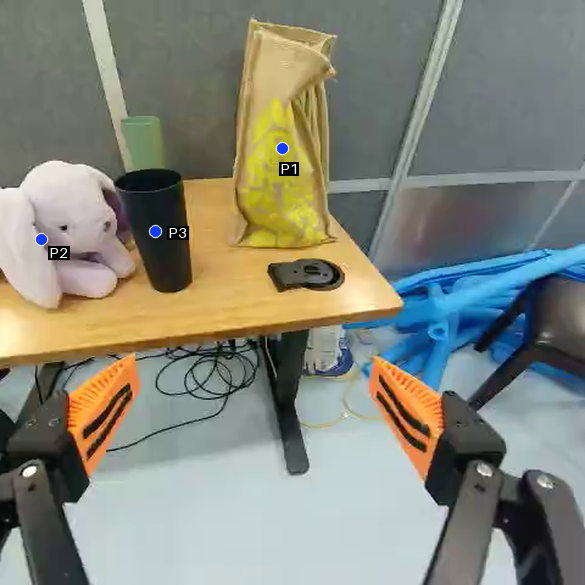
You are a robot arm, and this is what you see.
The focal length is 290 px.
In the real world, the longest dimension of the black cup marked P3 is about 7.0 inches.
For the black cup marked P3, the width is 2.9 inches.
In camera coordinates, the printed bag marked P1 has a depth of 16.8 inches.
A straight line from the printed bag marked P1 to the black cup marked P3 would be 8.7 inches long.
